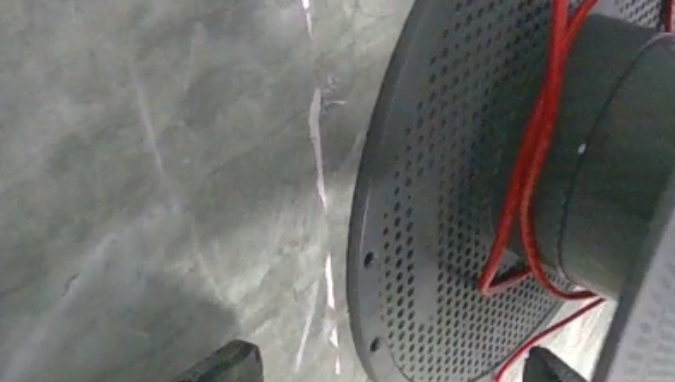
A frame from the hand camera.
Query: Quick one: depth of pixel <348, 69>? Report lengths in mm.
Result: 151
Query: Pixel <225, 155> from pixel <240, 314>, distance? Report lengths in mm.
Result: 37
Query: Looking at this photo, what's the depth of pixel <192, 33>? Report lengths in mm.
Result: 120
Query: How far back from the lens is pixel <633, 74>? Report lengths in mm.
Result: 197
